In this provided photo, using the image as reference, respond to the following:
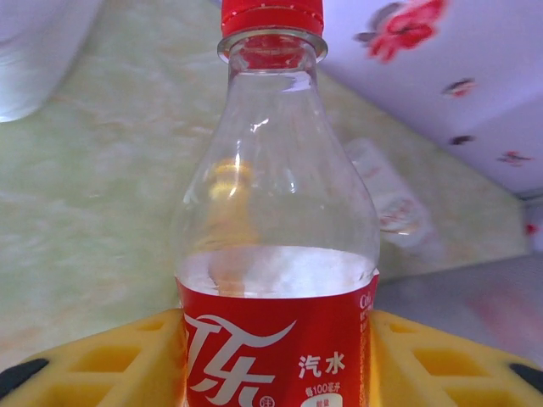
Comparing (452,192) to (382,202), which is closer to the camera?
(382,202)

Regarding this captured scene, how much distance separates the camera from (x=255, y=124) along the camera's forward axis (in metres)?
0.084

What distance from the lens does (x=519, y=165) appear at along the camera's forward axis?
70.2 cm

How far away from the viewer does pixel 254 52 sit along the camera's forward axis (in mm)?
88

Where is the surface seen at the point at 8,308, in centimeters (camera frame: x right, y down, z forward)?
(-19.3, 7.7, 24.3)

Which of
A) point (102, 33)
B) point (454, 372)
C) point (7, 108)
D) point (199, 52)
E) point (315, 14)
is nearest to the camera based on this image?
point (454, 372)

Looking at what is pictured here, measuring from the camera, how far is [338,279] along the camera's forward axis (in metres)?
0.073

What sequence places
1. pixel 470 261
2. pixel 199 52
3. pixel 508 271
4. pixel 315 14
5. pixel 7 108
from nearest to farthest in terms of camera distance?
pixel 315 14 → pixel 7 108 → pixel 508 271 → pixel 199 52 → pixel 470 261

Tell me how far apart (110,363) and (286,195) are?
5.0 cm

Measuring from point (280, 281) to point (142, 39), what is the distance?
0.377 m

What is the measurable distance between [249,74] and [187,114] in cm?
29.7

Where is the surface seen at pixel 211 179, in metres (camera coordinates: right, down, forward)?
(-0.015, -0.006, 0.081)

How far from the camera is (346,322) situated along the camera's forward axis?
73mm

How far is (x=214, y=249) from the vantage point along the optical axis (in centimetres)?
7.5

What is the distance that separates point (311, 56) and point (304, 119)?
0.067ft

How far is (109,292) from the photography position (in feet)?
0.920

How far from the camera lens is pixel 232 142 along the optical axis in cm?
8.3

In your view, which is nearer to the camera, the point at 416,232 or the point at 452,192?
the point at 416,232

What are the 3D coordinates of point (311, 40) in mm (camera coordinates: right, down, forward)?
(11, -45, 91)

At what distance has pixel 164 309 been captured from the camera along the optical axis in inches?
11.80

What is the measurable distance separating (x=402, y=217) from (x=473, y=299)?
0.455 ft

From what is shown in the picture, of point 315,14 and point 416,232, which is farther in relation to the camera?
point 416,232

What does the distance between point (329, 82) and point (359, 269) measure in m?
0.486
